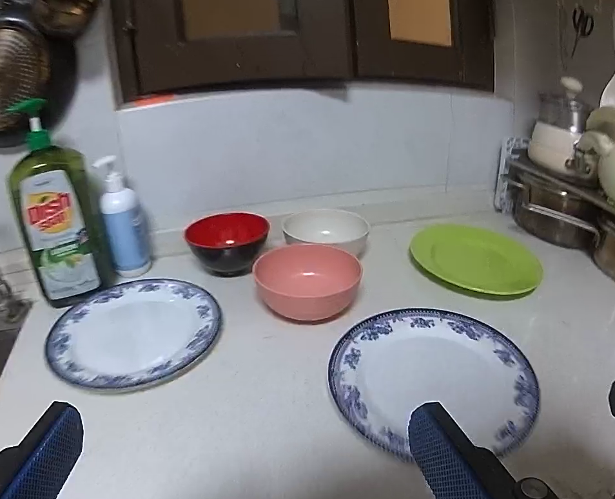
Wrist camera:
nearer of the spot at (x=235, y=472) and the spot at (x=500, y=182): The spot at (x=235, y=472).
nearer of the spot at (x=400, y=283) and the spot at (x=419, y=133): The spot at (x=400, y=283).
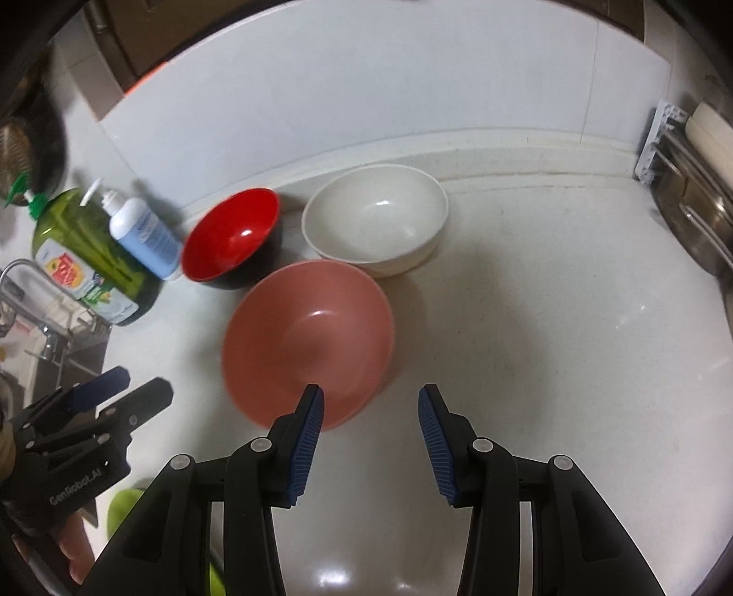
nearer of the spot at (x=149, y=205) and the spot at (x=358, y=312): The spot at (x=358, y=312).
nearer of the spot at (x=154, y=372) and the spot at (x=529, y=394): The spot at (x=529, y=394).
